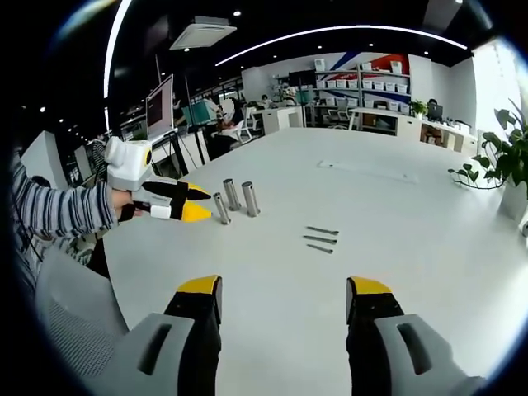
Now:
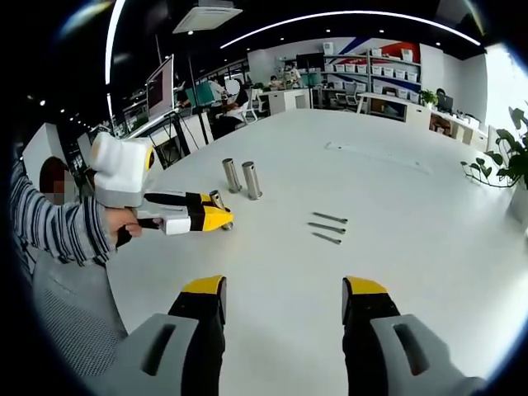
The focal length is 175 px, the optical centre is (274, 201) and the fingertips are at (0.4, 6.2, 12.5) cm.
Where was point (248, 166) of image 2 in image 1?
[247, 186]
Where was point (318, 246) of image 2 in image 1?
[312, 256]
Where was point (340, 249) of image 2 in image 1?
[332, 258]
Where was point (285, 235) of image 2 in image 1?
[282, 247]
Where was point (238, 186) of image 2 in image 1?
[238, 205]
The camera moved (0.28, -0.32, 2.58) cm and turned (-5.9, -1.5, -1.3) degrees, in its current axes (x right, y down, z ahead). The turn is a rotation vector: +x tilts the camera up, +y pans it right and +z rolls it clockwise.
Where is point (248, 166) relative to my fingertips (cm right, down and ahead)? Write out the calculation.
Match in image 1: (247, 186)
Lens distortion: small
Corrected for the turn = (247, 186) rotated by (5.9, 1.5, 1.3) degrees = (252, 167)
Disparity in x = 252 - 248 = 4 px, too small to triangulate
Depth ≈ 26.6 cm
Right of the camera ≈ -4.0 cm
Down from the camera ≈ -5.5 cm
Offset = (right, down, depth) - fingertips = (-4.0, -5.5, 26.6) - (0.4, 6.2, 12.5) = (-4.4, -11.7, 14.1) cm
Would the fingertips close on that exact spot? no
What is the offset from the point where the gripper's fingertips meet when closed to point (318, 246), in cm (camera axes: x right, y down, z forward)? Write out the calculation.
Match in image 1: (312, 256)
Lens distortion: small
Corrected for the turn = (312, 256) rotated by (5.9, 1.5, 1.3) degrees = (315, 238)
Disparity in y = 238 - 246 = -8 px, too small to triangulate
Depth ≈ 21.0 cm
Right of the camera ≈ 5.6 cm
Down from the camera ≈ 5.6 cm
Offset = (right, down, depth) - fingertips = (5.6, 5.6, 21.0) - (0.4, 6.2, 12.5) = (5.2, -0.6, 8.5) cm
Would the fingertips close on that exact spot? no
